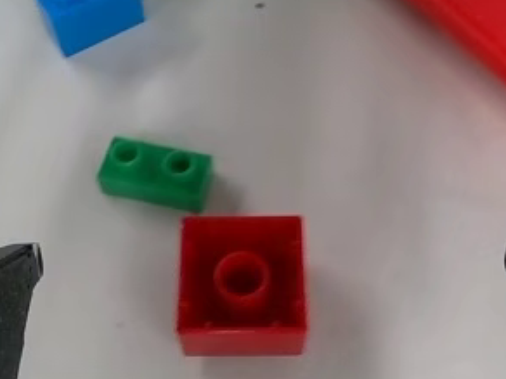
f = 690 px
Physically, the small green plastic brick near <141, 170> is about 3 cm in length.
